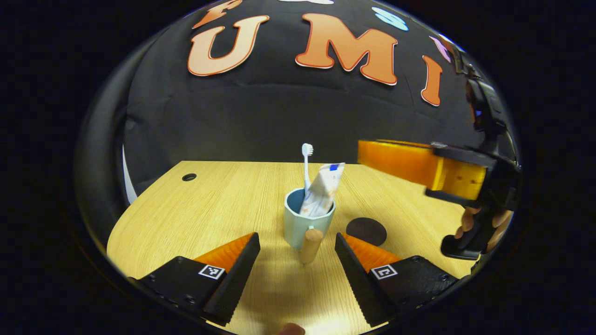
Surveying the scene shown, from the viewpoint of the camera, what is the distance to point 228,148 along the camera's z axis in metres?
0.513

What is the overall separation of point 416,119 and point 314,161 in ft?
1.603

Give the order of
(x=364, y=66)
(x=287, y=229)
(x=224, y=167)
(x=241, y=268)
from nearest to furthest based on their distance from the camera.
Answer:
(x=241, y=268), (x=287, y=229), (x=364, y=66), (x=224, y=167)

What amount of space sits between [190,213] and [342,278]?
37.2 cm

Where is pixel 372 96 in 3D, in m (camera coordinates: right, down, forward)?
(0.285, -0.319, 0.444)

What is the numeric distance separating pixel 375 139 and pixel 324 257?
51.7 cm

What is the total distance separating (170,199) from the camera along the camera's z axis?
0.321m

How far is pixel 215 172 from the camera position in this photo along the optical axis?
0.486m

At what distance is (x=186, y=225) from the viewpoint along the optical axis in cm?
25.4

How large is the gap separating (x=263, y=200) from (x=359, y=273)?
331 millimetres

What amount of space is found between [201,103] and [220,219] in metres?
0.433

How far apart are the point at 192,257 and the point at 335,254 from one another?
276 mm

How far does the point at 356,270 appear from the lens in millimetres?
77

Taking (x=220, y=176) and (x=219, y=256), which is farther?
(x=220, y=176)

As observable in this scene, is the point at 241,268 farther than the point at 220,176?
No

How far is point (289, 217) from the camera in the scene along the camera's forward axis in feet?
0.693

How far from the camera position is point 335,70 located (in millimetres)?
373

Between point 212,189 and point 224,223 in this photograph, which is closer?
point 224,223

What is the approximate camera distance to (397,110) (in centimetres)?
43.6

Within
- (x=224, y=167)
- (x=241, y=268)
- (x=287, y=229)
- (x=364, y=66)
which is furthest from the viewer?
(x=224, y=167)

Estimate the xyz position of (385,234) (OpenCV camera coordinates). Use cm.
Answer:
(20.3, 16.6, 26.7)

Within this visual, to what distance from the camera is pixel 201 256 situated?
80 millimetres

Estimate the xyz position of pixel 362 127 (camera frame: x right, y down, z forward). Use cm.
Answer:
(25.3, -19.0, 51.6)
